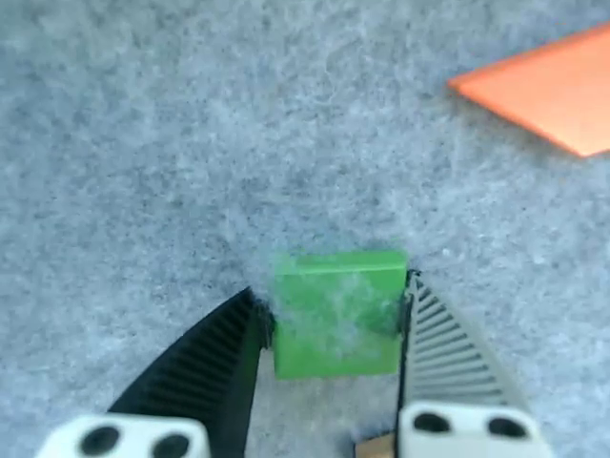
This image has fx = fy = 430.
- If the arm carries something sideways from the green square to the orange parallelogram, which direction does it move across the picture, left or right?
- Right.
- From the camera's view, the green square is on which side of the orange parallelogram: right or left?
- Left.
